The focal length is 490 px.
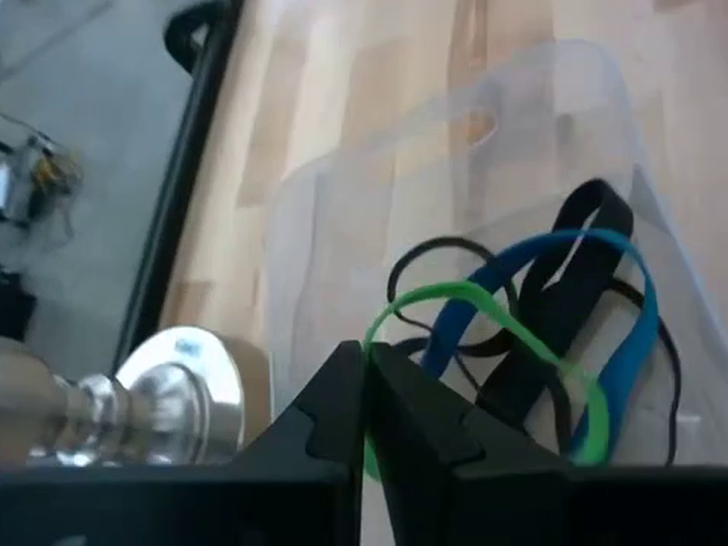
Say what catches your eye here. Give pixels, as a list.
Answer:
- green rubber band (510, 320)

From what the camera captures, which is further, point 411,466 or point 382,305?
point 382,305

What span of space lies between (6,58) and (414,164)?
5018 mm

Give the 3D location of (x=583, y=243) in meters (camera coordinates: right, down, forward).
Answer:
(0.081, -0.011, 0.191)

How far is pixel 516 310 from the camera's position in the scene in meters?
0.203

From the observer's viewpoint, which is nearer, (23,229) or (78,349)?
(78,349)

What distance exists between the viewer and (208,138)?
411 millimetres

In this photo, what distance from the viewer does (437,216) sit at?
0.267 m

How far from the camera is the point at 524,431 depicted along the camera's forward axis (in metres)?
0.195

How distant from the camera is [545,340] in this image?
0.194m

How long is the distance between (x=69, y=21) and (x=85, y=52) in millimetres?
669

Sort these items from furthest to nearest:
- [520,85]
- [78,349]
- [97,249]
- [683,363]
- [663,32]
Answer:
[97,249], [78,349], [520,85], [663,32], [683,363]

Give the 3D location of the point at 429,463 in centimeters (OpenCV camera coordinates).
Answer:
(0.8, 2.5, 6.4)

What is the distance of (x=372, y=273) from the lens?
0.275m

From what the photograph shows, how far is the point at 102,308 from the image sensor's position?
1923 mm

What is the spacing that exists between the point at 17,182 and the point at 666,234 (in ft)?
10.852

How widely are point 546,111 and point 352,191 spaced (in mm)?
115

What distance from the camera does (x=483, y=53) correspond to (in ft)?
0.957
